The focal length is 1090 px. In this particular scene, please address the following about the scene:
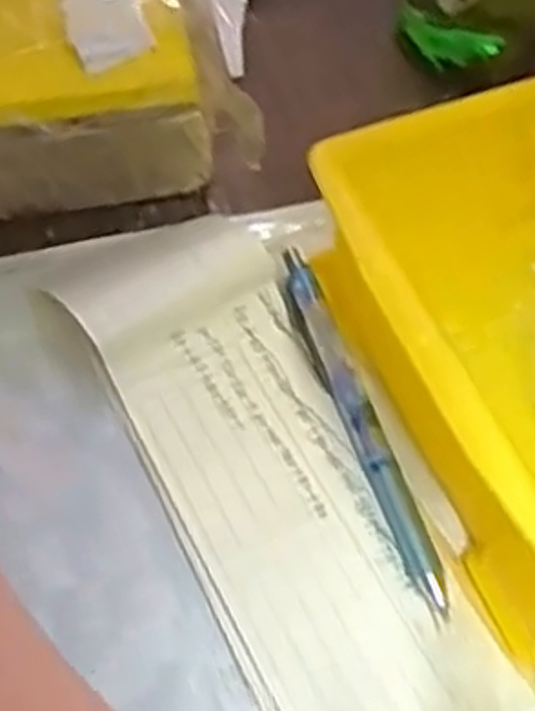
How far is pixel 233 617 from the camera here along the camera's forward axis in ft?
1.185

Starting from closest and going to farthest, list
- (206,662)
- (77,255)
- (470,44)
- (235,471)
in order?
(206,662)
(235,471)
(77,255)
(470,44)

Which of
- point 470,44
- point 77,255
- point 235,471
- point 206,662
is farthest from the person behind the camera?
point 470,44

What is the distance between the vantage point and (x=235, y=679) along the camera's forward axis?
35.1cm

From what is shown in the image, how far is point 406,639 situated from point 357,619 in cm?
1.6

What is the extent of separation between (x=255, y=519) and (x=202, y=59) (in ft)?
0.538

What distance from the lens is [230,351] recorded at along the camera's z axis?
0.411 m

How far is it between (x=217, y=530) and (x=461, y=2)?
239mm

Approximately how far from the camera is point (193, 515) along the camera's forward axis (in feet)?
1.243

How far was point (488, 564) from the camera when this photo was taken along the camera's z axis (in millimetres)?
377

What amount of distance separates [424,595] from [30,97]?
8.44 inches

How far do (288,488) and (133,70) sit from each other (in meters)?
0.156

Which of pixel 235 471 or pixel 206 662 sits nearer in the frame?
pixel 206 662

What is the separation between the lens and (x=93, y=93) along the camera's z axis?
37.4 centimetres

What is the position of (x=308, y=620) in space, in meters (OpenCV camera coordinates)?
(0.013, 0.086, 0.362)

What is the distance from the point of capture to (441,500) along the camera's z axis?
1.272 ft

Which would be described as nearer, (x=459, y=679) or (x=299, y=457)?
(x=459, y=679)

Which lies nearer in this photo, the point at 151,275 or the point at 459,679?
the point at 459,679

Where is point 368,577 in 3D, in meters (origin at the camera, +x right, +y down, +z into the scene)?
(0.033, 0.074, 0.371)

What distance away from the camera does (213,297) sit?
410 mm

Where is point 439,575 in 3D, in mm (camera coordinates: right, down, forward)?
(56, 72, 369)

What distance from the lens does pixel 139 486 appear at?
38.5 cm

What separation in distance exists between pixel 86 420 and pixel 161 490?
0.039 m
